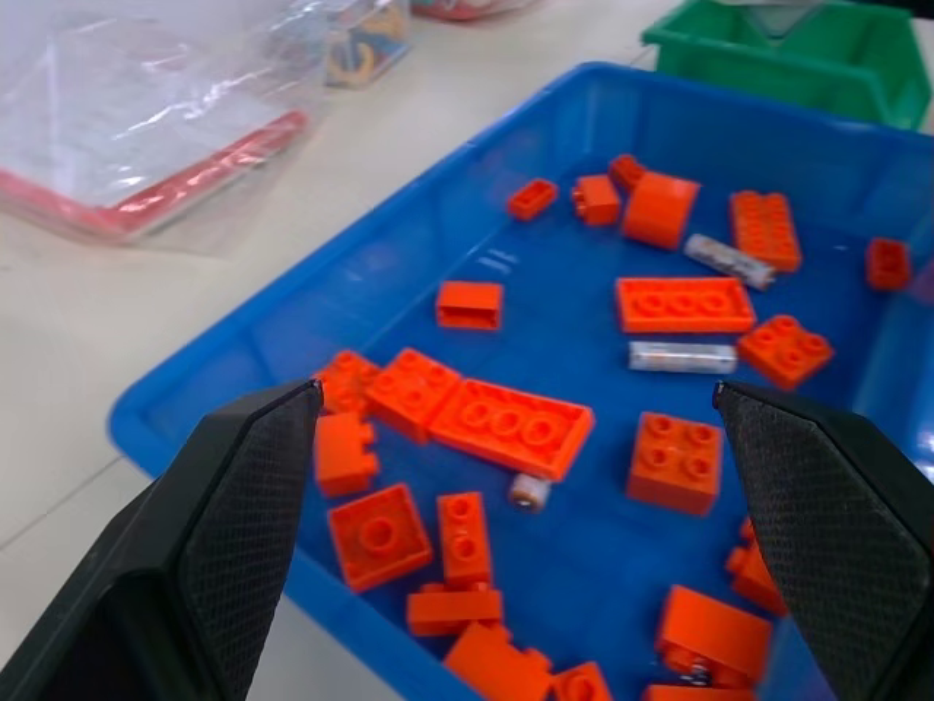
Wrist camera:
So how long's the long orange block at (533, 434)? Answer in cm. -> Approximately 5.6 centimeters
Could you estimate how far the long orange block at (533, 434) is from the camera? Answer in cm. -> Approximately 21.5 centimeters
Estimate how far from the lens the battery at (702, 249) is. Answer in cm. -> Approximately 29.9 centimeters
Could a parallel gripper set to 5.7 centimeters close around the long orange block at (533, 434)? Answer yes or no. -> Yes
